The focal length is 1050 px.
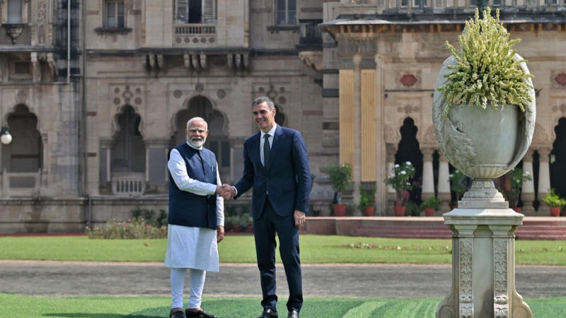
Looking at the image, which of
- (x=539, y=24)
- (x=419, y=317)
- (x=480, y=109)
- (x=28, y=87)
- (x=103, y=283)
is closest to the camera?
(x=480, y=109)

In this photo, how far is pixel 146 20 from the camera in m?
41.1

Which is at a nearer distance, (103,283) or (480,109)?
(480,109)

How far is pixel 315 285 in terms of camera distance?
56.4 ft

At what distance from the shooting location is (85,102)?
41.8 metres

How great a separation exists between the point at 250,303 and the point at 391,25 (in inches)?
918

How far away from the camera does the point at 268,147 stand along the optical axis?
464 inches

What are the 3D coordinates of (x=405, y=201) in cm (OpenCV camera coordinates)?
(420, 144, 3597)

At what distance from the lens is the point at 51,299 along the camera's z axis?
14.1 metres

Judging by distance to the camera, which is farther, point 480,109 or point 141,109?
point 141,109

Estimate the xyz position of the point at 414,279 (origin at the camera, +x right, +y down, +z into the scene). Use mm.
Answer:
(2284, 2088, 18219)

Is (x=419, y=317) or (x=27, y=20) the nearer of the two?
(x=419, y=317)

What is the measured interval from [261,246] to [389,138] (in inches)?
988

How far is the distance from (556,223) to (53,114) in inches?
801

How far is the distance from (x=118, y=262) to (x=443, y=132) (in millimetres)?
13797

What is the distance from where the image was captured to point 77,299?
14.5 metres

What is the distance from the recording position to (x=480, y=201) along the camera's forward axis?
34.2 ft

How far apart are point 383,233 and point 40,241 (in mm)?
10419

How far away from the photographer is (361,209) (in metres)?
35.6

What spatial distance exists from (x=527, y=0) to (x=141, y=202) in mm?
16290

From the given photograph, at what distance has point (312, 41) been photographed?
127 feet

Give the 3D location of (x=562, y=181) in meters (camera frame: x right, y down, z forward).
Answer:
(10.38, 0.85, 39.12)

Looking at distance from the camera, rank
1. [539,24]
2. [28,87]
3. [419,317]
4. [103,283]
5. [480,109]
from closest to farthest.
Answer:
[480,109] → [419,317] → [103,283] → [539,24] → [28,87]
